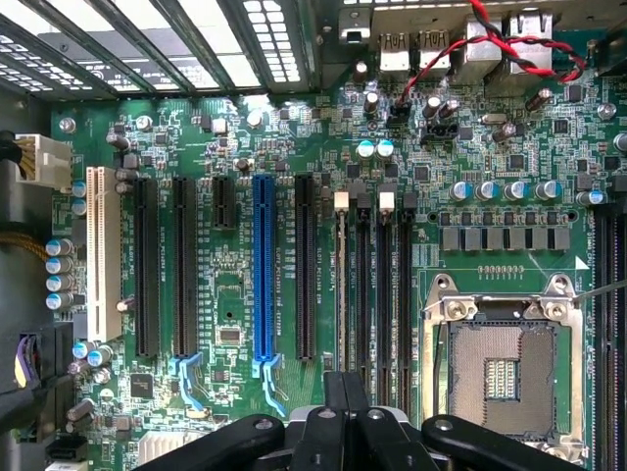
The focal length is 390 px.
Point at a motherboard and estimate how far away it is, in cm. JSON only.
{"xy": [266, 242], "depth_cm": 18.7}
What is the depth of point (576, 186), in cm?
18.5
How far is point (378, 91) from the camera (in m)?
0.192
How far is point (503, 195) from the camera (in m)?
0.188
